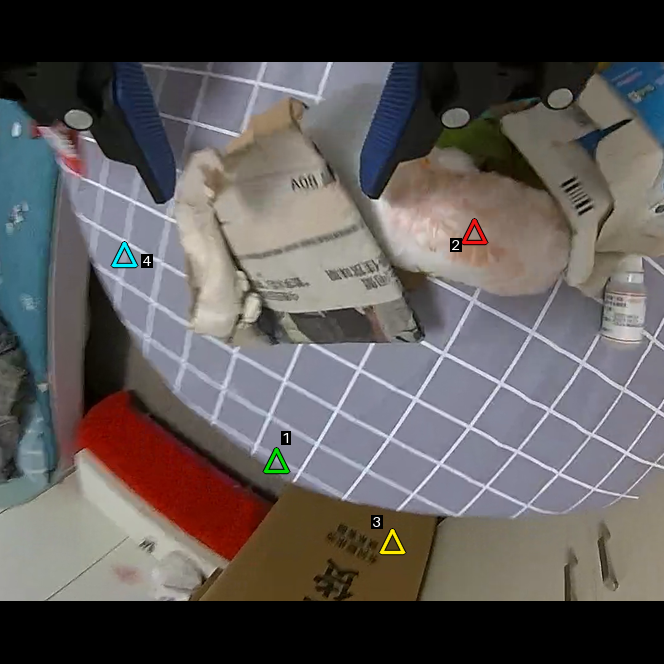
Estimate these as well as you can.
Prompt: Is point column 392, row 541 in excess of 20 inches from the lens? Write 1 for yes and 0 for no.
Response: 1

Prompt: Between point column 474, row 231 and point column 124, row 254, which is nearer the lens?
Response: Point column 474, row 231.

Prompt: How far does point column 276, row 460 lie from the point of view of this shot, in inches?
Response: Around 10.6 inches.

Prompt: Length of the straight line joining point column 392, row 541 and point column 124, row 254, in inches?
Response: Around 37.5 inches.

